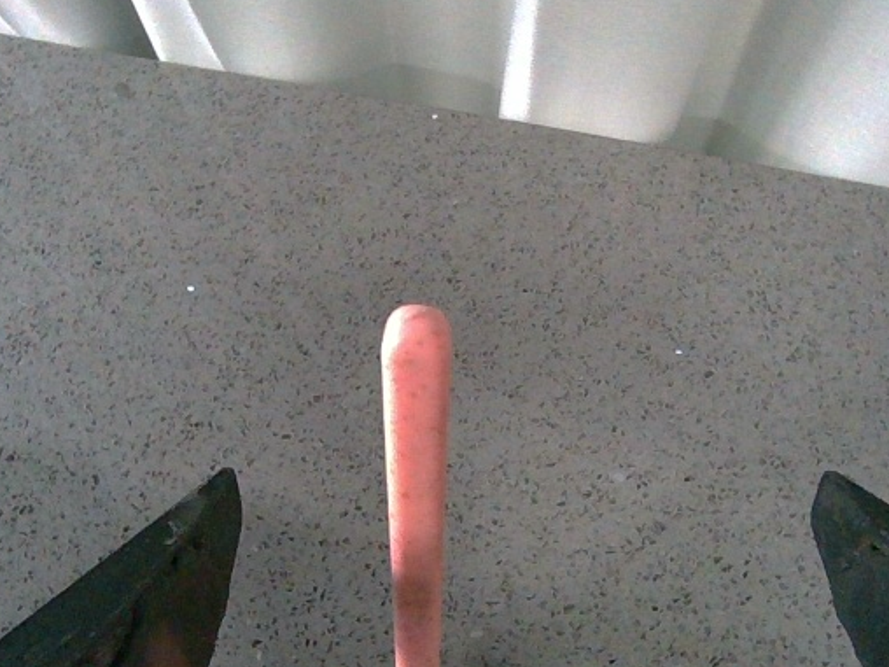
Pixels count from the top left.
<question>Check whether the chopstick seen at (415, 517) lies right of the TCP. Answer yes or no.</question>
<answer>no</answer>
